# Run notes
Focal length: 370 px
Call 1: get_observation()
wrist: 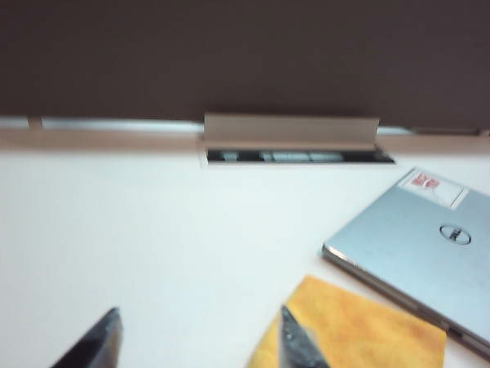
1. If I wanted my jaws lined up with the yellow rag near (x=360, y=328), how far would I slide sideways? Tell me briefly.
That's 128 millimetres right.
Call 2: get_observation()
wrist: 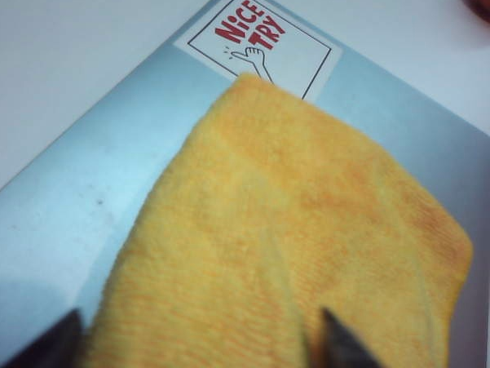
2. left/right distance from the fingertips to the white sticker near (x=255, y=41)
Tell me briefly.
My estimate is 20 millimetres right.
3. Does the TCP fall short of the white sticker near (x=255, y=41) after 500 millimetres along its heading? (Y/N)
N.
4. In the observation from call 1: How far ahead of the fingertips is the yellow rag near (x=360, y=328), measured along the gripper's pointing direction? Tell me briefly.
181 millimetres or so.
